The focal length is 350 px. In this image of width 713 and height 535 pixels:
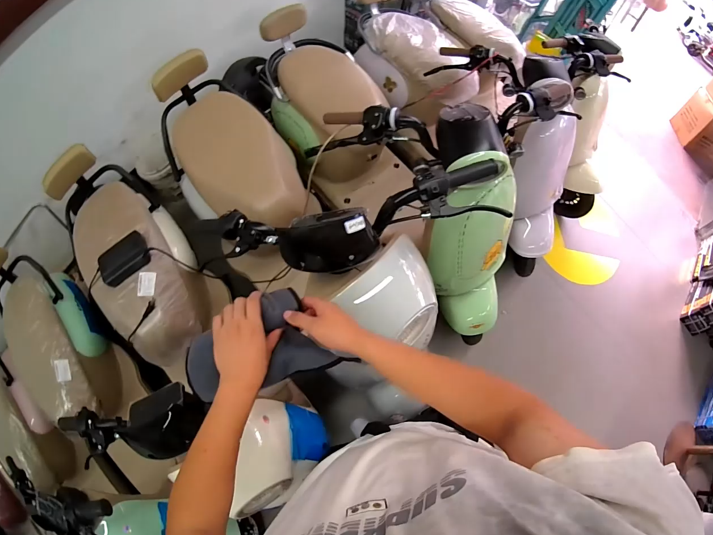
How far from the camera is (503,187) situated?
3.212 feet

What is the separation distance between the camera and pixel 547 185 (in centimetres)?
121.2

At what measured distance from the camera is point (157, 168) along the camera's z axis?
5.469 feet

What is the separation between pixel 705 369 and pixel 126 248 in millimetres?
3214

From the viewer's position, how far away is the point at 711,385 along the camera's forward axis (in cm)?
134.8

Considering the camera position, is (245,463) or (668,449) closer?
(245,463)

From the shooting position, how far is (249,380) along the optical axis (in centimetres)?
47.1

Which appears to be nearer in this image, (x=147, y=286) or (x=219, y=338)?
(x=219, y=338)

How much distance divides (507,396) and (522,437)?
0.055 m

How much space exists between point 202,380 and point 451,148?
69.1 centimetres

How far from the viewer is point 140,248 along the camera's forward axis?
0.900 m

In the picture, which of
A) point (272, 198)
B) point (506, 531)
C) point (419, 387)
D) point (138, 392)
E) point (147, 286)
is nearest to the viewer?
point (506, 531)

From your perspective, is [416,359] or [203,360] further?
[203,360]

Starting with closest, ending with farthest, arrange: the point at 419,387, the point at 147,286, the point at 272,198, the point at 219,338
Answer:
the point at 419,387 → the point at 219,338 → the point at 147,286 → the point at 272,198

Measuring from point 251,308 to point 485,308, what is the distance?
0.977 m

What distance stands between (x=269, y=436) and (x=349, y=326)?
0.396m

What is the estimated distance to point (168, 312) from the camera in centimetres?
91.3

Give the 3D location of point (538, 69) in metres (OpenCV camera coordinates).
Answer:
(0.541, -0.627, 0.854)

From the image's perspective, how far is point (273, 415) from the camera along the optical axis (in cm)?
72.9

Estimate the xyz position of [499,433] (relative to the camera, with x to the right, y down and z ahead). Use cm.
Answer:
(16.4, 20.1, 36.0)

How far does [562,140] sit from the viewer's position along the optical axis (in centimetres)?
106.4

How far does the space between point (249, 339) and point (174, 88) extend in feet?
3.206

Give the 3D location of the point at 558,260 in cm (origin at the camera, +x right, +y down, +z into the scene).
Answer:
(111.4, -3.6, 170.5)
